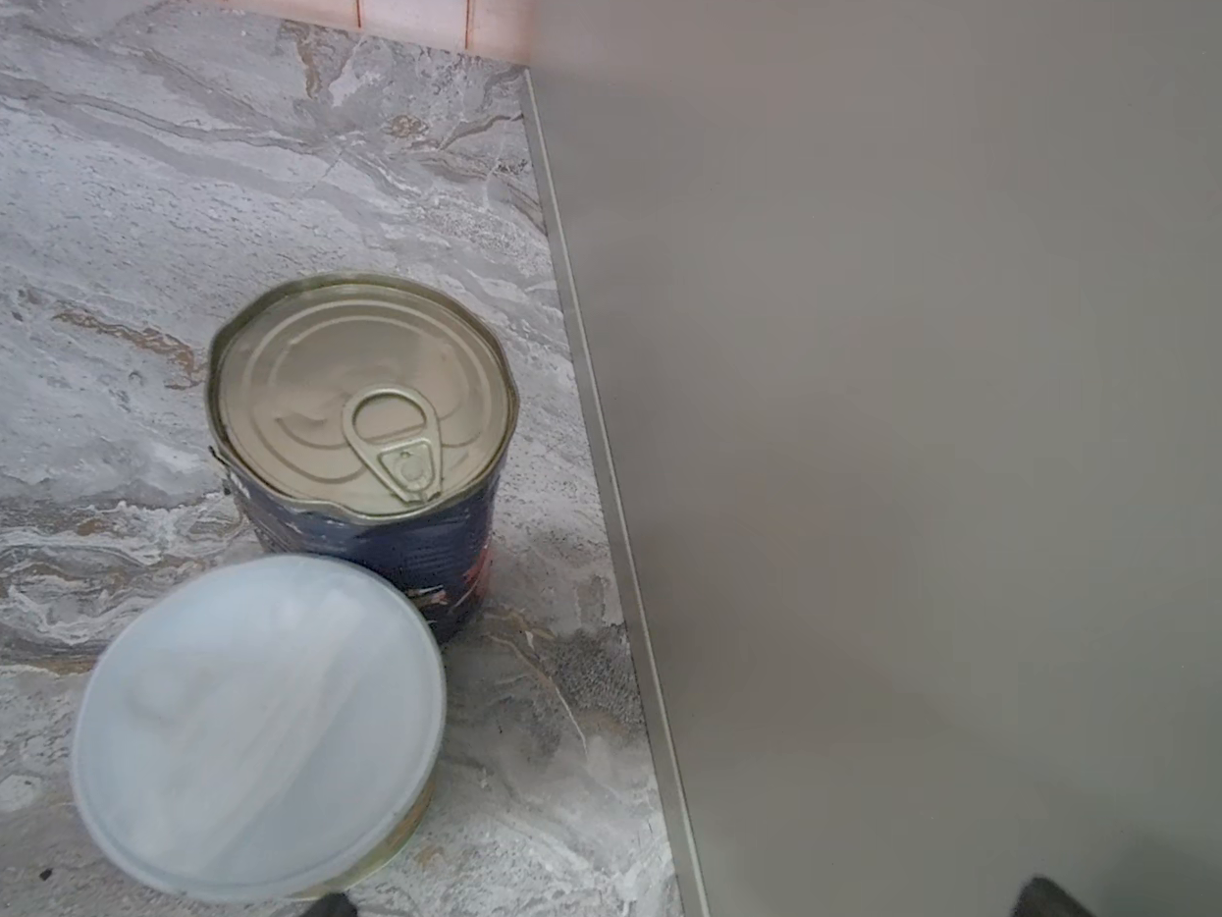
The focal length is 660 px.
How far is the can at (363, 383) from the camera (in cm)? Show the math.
True span ≈ 7.6 cm
Edges: (333, 555), (383, 276)
Span in pixels = √((383 − 333)² + (555 − 276)²) = 283 px
Depth = focal length × true span ÷ span in pixels = 660 × 7.6 ÷ 283 = 17.7 cm
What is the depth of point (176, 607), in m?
0.158
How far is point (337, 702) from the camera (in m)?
0.159
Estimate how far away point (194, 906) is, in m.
0.202
